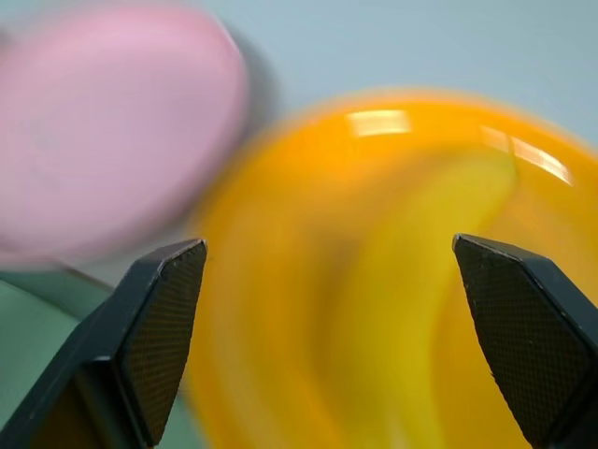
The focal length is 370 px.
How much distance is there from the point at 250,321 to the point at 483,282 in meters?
0.097

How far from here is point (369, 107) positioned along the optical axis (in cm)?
19.1

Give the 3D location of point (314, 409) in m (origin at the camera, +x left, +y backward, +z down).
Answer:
(-0.007, -0.137, 0.070)

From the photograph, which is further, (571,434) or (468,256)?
(468,256)

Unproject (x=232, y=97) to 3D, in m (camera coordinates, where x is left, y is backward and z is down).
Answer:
(0.035, -0.209, -0.071)

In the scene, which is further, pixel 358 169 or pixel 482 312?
pixel 358 169

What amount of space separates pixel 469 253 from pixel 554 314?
0.033m

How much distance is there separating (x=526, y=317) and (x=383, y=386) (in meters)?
0.077

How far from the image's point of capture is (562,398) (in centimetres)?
6.2

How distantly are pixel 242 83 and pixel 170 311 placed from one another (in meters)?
0.172

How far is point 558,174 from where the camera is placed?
0.560ft

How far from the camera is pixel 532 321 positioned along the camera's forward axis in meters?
0.070

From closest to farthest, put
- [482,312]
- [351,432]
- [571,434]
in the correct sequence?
[571,434]
[482,312]
[351,432]

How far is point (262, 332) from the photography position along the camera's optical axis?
0.503 ft

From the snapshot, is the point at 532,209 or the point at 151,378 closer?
the point at 151,378

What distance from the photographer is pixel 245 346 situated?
150mm

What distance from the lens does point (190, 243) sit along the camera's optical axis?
3.73 inches

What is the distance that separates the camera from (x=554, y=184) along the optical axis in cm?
17.0

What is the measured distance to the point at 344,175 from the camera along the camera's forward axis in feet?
0.618

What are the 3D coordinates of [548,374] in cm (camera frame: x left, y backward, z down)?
(-4.6, -6.6, 2.7)

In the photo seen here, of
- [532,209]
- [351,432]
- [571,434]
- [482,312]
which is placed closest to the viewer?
[571,434]

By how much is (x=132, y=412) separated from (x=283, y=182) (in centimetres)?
13.6
